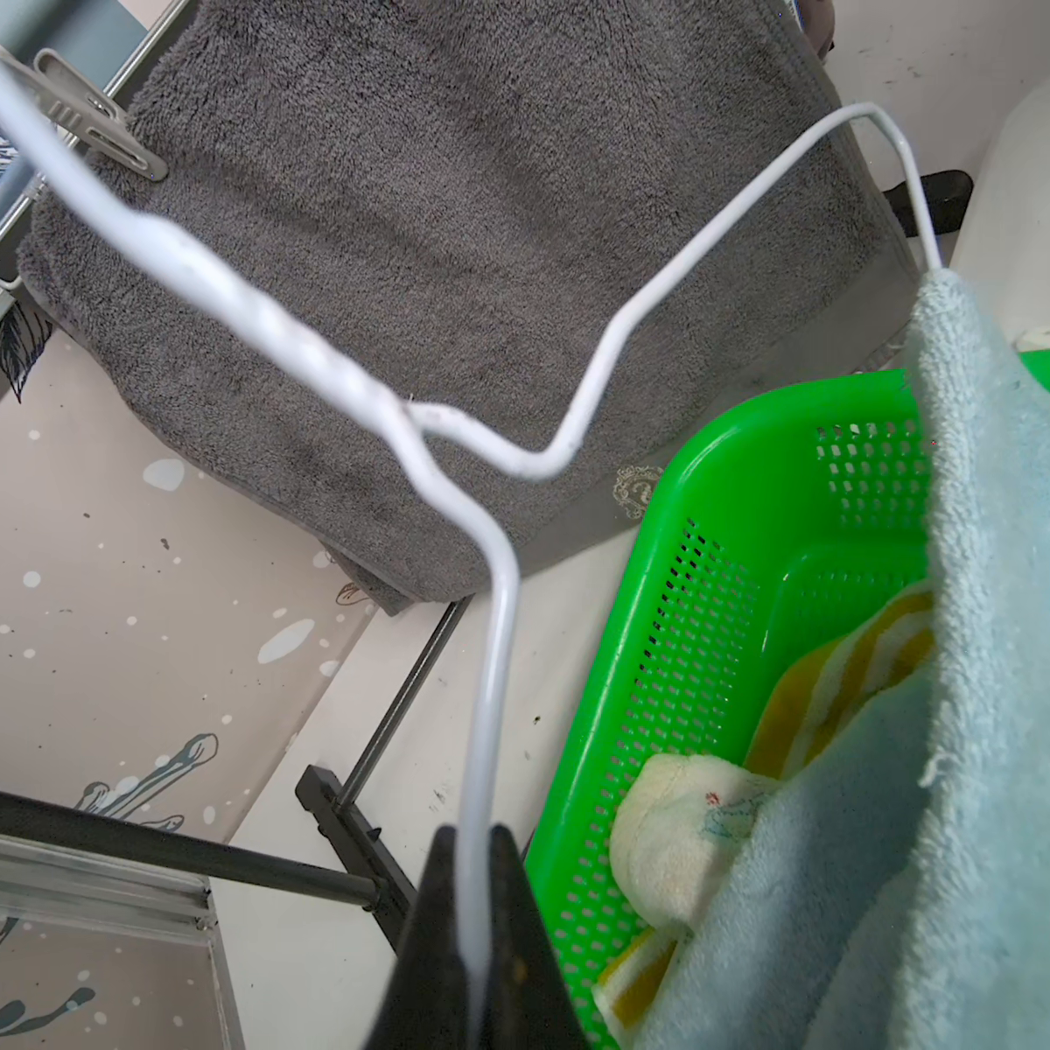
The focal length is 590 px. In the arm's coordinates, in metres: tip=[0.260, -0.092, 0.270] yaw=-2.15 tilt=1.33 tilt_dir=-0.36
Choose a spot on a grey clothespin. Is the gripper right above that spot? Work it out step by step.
Grey clothespin: pixel (98, 122)
Spot straight below the gripper: (801, 977)
Gap right in the image: about -0.106 m
Gap up in the image: about 0.275 m
Image right, in the arm's axes = (cos(yaw), sin(yaw)) = (cos(-2.15), sin(-2.15)) = (-0.547, -0.837)
Image up, in the arm's axes = (-sin(yaw), cos(yaw)) = (0.837, -0.547)
Move = gap right * image right + gap up * image up = -0.106 * (-0.547, -0.837) + 0.275 * (0.837, -0.547) = (0.288, -0.062) m
Goal = tip + move = (0.260, -0.092) + (0.288, -0.062) = (0.548, -0.154) m
Length of the move = sqrt(0.288^2 + (-0.062)^2) = 0.295 m
Lined up (within 0.02 m)? 0.295 >= 0.02, so no
